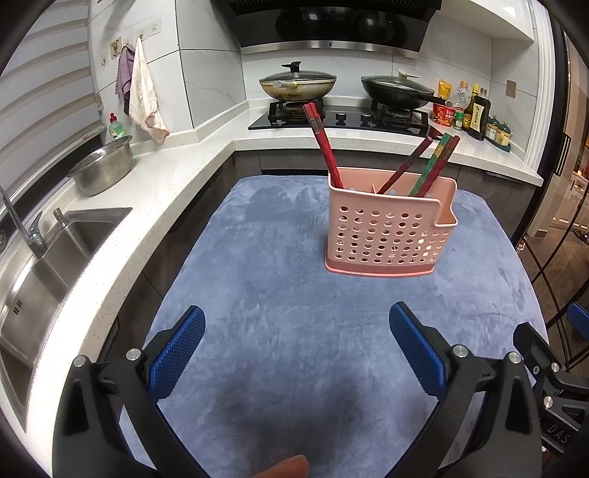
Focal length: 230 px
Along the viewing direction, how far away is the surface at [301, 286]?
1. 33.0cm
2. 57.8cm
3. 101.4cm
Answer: 1. 33.0cm
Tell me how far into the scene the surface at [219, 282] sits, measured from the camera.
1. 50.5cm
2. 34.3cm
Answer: 2. 34.3cm
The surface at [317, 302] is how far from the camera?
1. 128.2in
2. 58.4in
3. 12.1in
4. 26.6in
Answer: 3. 12.1in
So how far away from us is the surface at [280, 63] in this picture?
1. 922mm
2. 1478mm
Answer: 1. 922mm
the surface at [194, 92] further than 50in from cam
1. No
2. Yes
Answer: 1. No
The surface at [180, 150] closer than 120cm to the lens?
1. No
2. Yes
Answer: 2. Yes
